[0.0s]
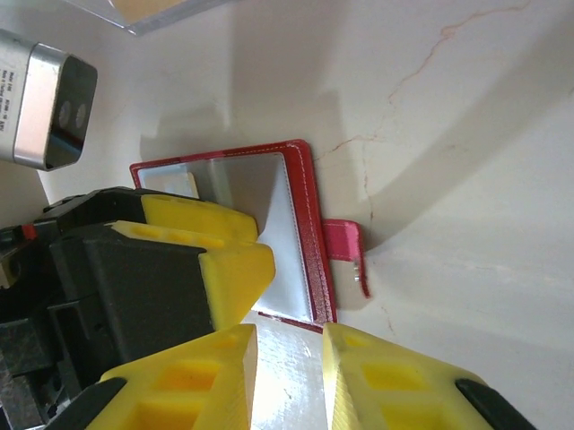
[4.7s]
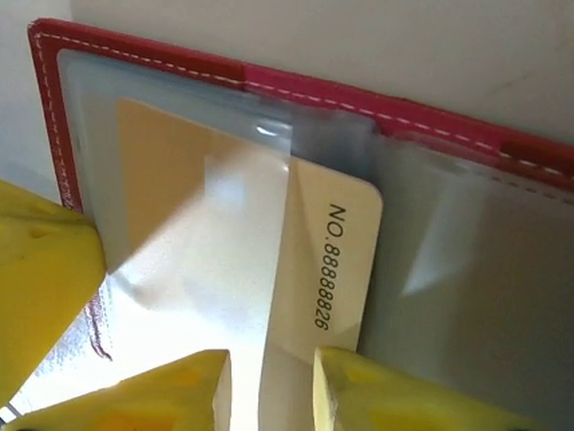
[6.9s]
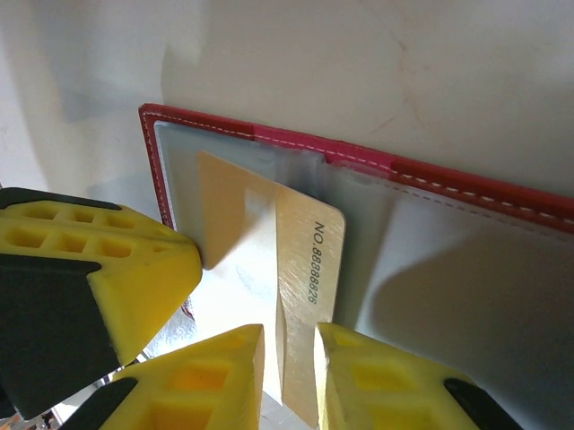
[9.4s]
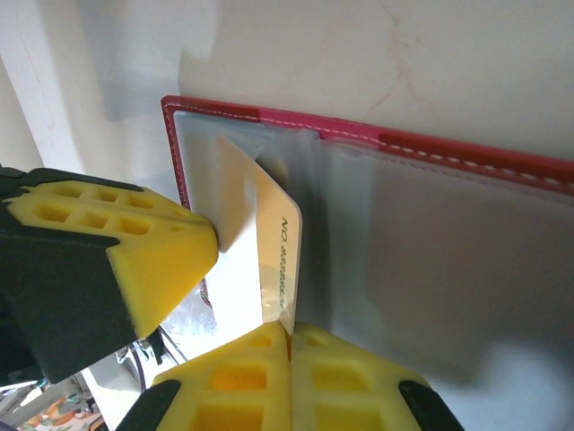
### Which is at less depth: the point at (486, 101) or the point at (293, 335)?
the point at (486, 101)

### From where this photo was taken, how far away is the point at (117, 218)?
0.117 m

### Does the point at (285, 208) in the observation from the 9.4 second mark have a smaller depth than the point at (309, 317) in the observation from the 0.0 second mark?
yes

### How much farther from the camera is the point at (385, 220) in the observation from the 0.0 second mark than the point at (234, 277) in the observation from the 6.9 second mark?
0.041 m

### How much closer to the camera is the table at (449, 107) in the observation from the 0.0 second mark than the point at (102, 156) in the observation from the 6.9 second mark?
0.070 m

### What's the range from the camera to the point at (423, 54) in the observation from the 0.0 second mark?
0.124 m

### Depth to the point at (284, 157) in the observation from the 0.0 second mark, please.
0.172 m

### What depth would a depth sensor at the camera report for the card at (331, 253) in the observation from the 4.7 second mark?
0.086 m

